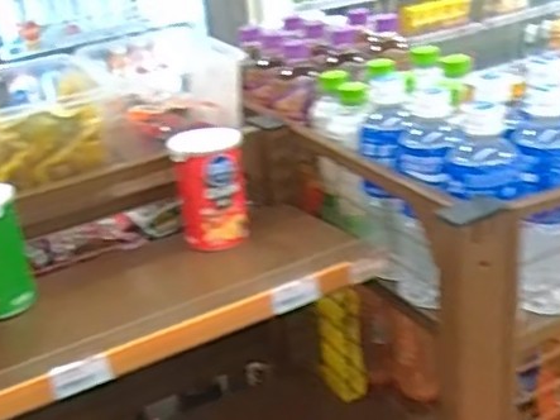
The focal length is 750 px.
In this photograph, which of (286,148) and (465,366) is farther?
(286,148)

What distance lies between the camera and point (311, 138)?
2.873 feet

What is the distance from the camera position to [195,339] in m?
0.67

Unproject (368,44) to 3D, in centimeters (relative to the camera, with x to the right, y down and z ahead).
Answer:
(11.8, -22.1, 101.5)

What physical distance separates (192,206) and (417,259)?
9.53 inches

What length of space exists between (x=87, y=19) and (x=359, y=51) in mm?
1588

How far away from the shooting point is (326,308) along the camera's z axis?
0.95 m

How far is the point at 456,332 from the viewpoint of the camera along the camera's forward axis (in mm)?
652

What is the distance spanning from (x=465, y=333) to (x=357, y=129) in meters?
0.26

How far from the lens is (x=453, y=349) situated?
66.0 cm

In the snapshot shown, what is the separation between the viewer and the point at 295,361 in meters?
1.03

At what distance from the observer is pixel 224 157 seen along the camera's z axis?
0.79 metres

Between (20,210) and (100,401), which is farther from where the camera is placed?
(100,401)

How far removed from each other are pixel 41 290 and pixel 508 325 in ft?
1.52

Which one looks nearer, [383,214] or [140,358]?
[140,358]

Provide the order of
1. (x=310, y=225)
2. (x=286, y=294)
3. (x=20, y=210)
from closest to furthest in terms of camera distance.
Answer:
(x=286, y=294) → (x=20, y=210) → (x=310, y=225)

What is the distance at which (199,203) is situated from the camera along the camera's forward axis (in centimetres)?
79.7

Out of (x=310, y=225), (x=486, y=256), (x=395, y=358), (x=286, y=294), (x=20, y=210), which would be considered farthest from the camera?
(x=395, y=358)

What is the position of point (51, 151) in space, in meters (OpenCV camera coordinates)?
(-0.263, -0.068, 0.860)

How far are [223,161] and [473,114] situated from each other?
0.852 feet

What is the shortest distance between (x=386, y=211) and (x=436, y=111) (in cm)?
11.3

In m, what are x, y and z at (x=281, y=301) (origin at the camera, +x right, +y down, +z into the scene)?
(0.001, 0.085, 0.700)

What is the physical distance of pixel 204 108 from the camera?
3.291 ft
